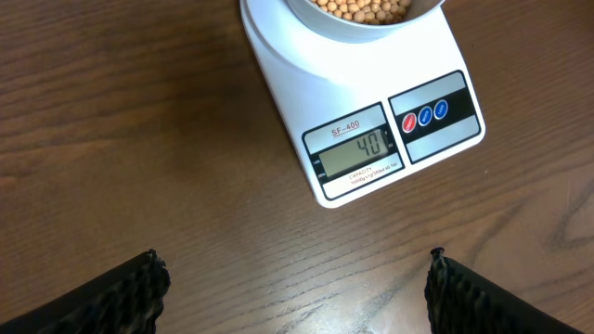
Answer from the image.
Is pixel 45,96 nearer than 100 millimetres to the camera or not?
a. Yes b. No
b
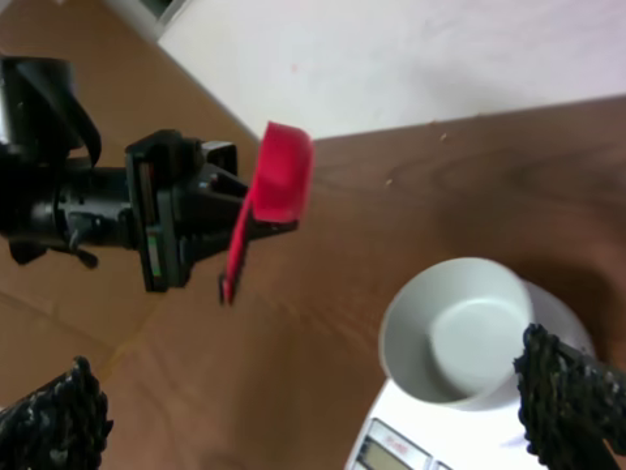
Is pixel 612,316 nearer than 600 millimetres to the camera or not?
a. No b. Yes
b
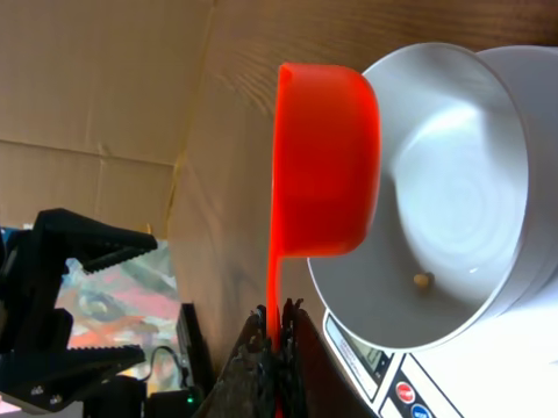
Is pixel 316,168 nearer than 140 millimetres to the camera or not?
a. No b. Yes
b
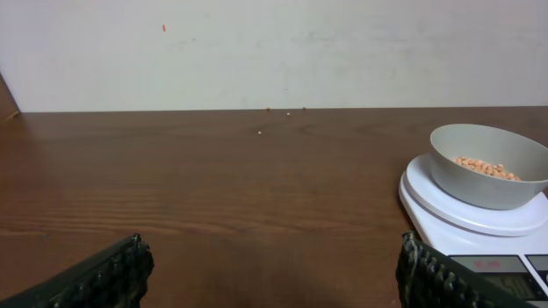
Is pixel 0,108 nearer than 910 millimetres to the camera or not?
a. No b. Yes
b
